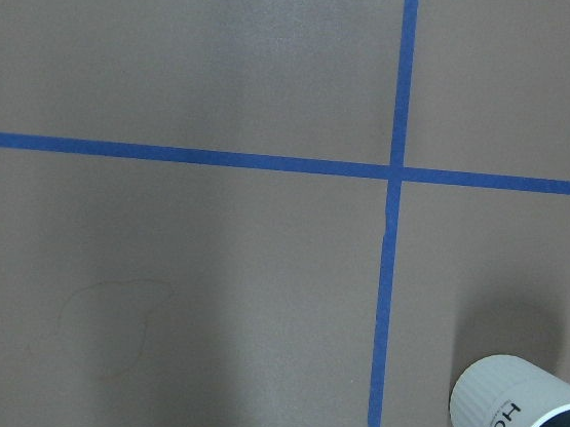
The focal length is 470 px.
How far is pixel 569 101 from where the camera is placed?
1.100 feet

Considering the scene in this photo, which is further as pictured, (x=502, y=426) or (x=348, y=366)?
(x=348, y=366)

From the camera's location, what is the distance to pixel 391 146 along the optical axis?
334 millimetres

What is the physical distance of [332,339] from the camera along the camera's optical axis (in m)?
0.337

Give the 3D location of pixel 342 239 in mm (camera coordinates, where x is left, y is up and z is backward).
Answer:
(-41, -19, -335)

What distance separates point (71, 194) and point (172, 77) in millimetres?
105

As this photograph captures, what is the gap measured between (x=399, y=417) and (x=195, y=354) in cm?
15.3

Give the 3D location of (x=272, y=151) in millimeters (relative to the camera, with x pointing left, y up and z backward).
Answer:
(9, 43, -332)

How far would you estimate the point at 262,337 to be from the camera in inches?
13.22

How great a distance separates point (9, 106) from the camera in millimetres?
326

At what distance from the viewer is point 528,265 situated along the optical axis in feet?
1.110

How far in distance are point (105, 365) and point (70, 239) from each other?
0.091 metres

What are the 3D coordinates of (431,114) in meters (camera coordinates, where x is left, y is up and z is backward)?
(-0.104, 0.070, -0.333)

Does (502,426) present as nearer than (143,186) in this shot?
Yes

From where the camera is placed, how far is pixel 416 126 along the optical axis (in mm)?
334

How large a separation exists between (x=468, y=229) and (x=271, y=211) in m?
0.142

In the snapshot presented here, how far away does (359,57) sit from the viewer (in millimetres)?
331

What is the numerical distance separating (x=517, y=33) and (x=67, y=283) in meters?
0.361

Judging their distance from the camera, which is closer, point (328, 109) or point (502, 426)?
point (502, 426)

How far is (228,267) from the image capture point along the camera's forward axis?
1.096ft

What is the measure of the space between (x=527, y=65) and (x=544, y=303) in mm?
173
